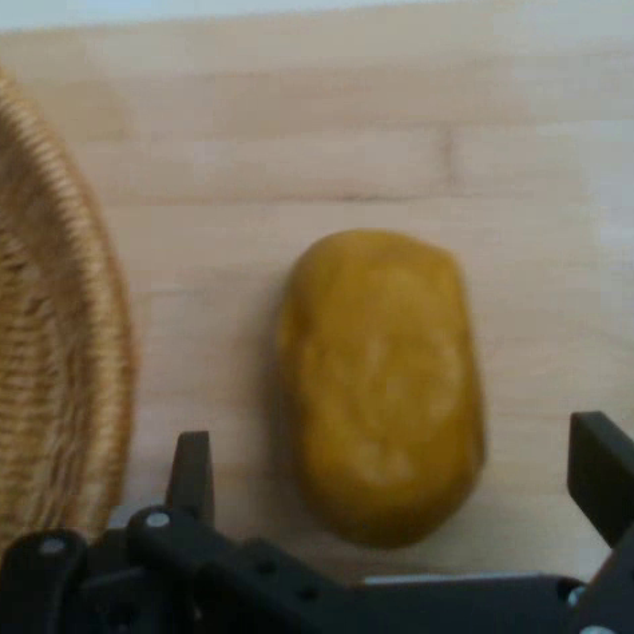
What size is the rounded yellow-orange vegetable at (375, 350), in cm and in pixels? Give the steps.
Physical span ≈ 8.8 cm
Edge pixels: (355, 230), (409, 543)
Span in the image = sqrt((409 - 355)^2 + (543 - 230)^2) = 318 px
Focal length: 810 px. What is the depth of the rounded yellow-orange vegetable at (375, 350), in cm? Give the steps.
Distance = focal length * physical span / span in the image = 810 * 8.8 / 318 = 22.4 cm
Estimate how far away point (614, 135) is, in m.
0.26
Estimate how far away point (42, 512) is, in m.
0.27
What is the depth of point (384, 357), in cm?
21.6
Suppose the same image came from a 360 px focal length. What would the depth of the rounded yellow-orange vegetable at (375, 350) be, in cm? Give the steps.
Distance = focal length * physical span / span in the image = 360 * 8.8 / 318 = 10.0 cm
